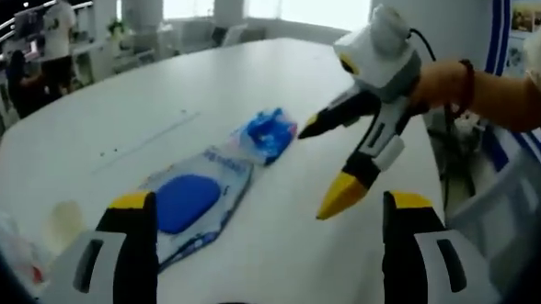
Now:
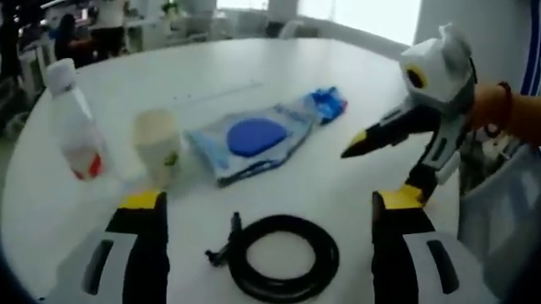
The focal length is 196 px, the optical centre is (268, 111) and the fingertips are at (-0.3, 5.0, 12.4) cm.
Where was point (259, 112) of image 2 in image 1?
[188, 164]
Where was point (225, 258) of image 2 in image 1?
out of view
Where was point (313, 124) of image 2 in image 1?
[253, 169]
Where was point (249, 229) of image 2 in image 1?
out of view
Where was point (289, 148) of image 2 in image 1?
[223, 214]
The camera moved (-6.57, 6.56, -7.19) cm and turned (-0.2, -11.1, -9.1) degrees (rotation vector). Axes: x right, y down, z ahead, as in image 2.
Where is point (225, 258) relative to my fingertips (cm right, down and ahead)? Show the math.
Match in image 1: out of view, so can't triangulate
Depth by eye ≈ 14.3 cm
Right of the camera ≈ -4.0 cm
Down from the camera ≈ 13.9 cm
From the fingertips = (right, down, depth) − fingertips = (-4.0, 13.9, 14.3) − (-0.3, 5.0, 12.4) = (-3.7, 8.9, 1.9) cm
Is that point where the fingertips would close? no
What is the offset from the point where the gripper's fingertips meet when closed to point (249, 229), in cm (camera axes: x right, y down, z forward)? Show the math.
Match in image 1: out of view, so can't triangulate
Depth by eye ≈ 17.5 cm
Right of the camera ≈ -1.9 cm
Down from the camera ≈ 12.2 cm
From the fingertips = (right, down, depth) − fingertips = (-1.9, 12.2, 17.5) − (-0.3, 5.0, 12.4) = (-1.6, 7.2, 5.1) cm
Is that point where the fingertips would close? no
